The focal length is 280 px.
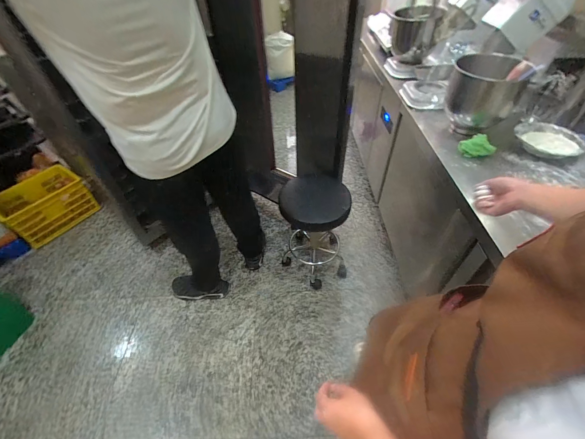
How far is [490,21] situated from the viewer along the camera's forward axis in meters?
1.03

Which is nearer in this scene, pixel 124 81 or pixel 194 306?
pixel 124 81

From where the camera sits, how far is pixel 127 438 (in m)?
1.04

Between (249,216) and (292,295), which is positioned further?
(249,216)

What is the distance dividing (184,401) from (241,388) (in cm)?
23.2

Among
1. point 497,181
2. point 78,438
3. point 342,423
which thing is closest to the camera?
point 342,423

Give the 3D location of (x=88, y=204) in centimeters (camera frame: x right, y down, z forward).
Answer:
(-134.2, -9.8, 181.8)

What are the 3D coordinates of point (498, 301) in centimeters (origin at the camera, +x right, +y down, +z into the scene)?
(20.0, 7.9, 26.7)

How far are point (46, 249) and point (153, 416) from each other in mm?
1244

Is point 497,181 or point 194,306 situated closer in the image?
point 497,181

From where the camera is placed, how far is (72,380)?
1184 mm

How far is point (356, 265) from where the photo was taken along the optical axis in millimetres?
1539

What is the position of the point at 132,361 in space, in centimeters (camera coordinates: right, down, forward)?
(-71.2, 62.9, 122.6)

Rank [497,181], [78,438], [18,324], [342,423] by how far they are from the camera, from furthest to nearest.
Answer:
[18,324] → [78,438] → [497,181] → [342,423]

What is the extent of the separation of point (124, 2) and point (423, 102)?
1018 mm

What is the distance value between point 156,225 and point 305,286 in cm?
90.5

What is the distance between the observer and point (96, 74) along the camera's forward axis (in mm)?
633

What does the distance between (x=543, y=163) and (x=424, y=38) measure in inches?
28.78

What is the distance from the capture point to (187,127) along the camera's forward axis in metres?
0.80

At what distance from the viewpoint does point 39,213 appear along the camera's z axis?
5.419 ft

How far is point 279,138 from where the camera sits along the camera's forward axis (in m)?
2.56

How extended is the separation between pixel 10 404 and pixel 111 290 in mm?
545

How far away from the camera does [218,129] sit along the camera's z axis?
0.87 m
